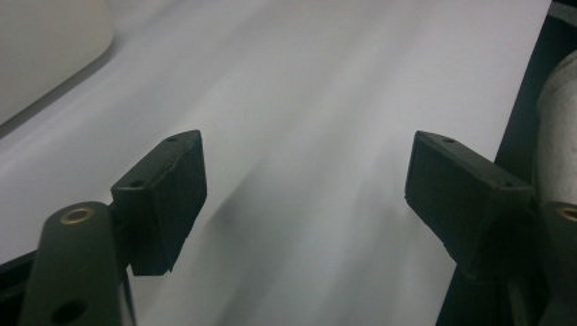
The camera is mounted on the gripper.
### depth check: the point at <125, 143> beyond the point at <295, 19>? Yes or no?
No

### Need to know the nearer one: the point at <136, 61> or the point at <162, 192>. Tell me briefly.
The point at <162, 192>.

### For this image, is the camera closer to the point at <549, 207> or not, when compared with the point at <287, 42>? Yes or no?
Yes

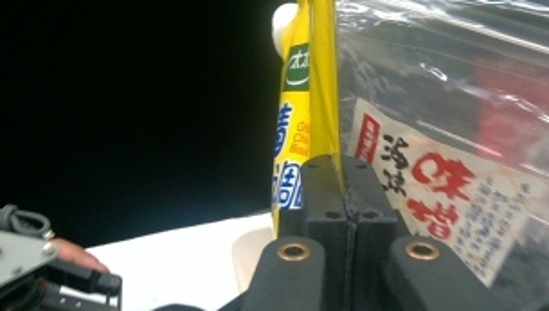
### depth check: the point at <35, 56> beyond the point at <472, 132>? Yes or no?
Yes

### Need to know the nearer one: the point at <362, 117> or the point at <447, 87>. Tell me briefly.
The point at <447, 87>.

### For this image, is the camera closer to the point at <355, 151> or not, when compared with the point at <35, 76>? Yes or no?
Yes

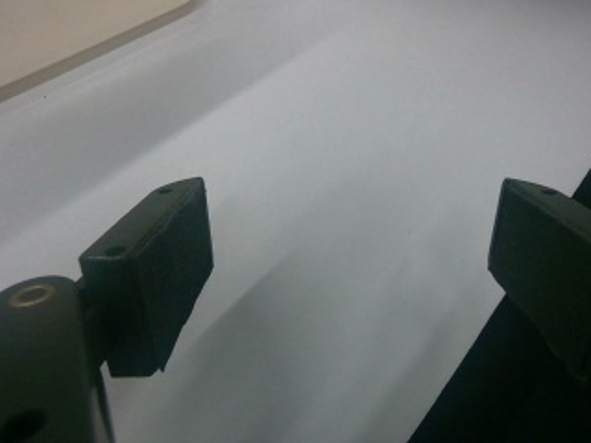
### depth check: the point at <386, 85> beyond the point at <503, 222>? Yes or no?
Yes

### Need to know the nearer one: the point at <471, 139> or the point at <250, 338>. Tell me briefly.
The point at <250, 338>.

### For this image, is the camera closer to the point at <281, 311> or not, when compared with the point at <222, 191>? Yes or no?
Yes

